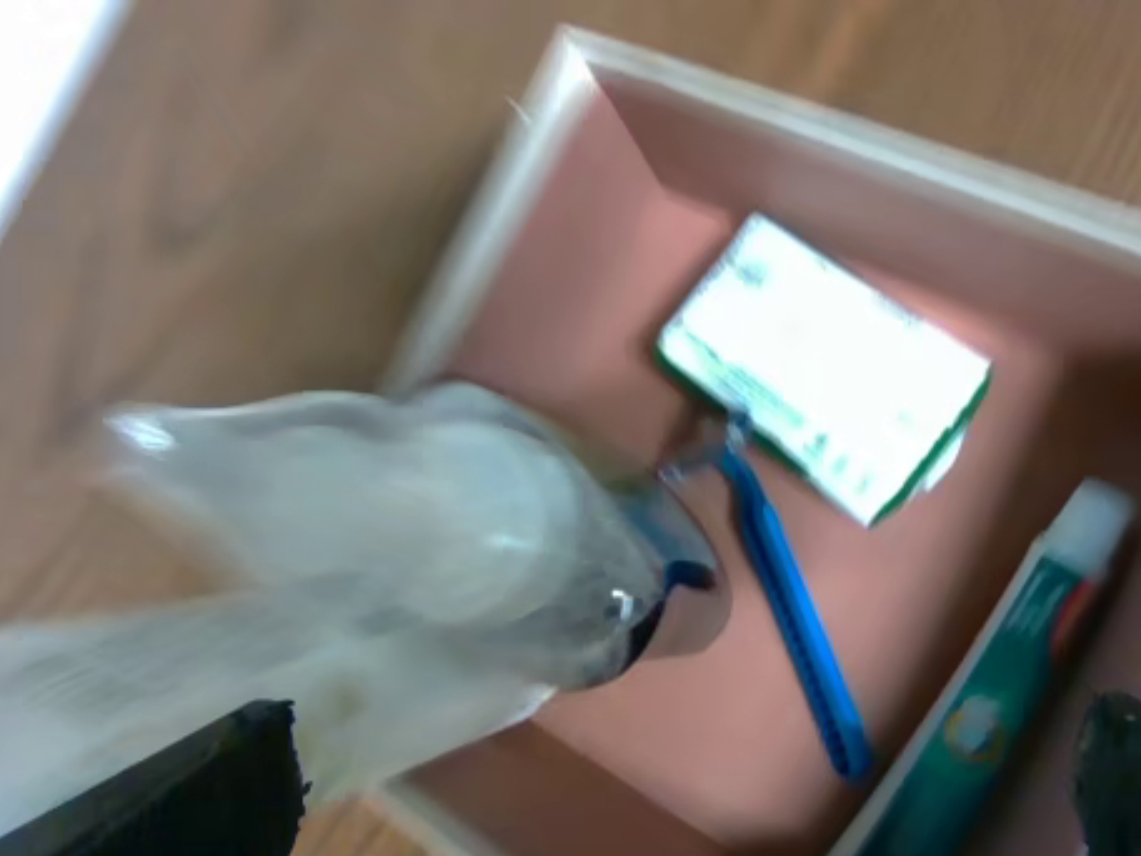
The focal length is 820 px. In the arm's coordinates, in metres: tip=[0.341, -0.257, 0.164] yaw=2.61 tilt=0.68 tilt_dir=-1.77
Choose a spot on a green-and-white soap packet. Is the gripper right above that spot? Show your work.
Green-and-white soap packet: pixel (826, 369)
Going straight down, the gripper lands at: (800, 654)
Gap right in the image: about 0.012 m
Gap up in the image: about 0.084 m
Image right, in the arm's axes = (cos(yaw), sin(yaw)) = (cos(2.61), sin(2.61)) = (-0.862, 0.507)
Image up, in the arm's axes = (-sin(yaw), cos(yaw)) = (-0.507, -0.862)
Move = gap right * image right + gap up * image up = 0.012 * (-0.862, 0.507) + 0.084 * (-0.507, -0.862) = (-0.053, -0.066) m
Target = tip + move = (0.341, -0.257) + (-0.053, -0.066) = (0.288, -0.323) m
Length of the move = sqrt((-0.053)^2 + (-0.066)^2) = 0.085 m
Lined up (within 0.02 m)? 0.085 >= 0.02, so no
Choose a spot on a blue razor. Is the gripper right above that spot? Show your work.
Blue razor: pixel (789, 601)
Going straight down, the gripper lands at: (800, 654)
Gap right in the image: about -0.002 m
Gap up in the image: about 0.016 m
Image right, in the arm's axes = (cos(yaw), sin(yaw)) = (cos(2.61), sin(2.61)) = (-0.862, 0.507)
Image up, in the arm's axes = (-sin(yaw), cos(yaw)) = (-0.507, -0.862)
Move = gap right * image right + gap up * image up = -0.002 * (-0.862, 0.507) + 0.016 * (-0.507, -0.862) = (-0.006, -0.015) m
Target = tip + move = (0.341, -0.257) + (-0.006, -0.015) = (0.335, -0.272) m
Length of the move = sqrt((-0.006)^2 + (-0.015)^2) = 0.016 m
Lined up (within 0.02 m)? 0.016 < 0.02, so yes
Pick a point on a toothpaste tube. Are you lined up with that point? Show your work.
Toothpaste tube: pixel (1002, 714)
Going straight down, the gripper lands at: (800, 654)
Gap right in the image: about 0.057 m
Gap up in the image: about -0.014 m
Image right, in the arm's axes = (cos(yaw), sin(yaw)) = (cos(2.61), sin(2.61)) = (-0.862, 0.507)
Image up, in the arm's axes = (-sin(yaw), cos(yaw)) = (-0.507, -0.862)
Move = gap right * image right + gap up * image up = 0.057 * (-0.862, 0.507) + (-0.014) * (-0.507, -0.862) = (-0.042, 0.041) m
Target = tip + move = (0.341, -0.257) + (-0.042, 0.041) = (0.299, -0.216) m
Length of the move = sqrt((-0.042)^2 + 0.041^2) = 0.059 m
Lined up (within 0.02 m)? 0.059 >= 0.02, so no
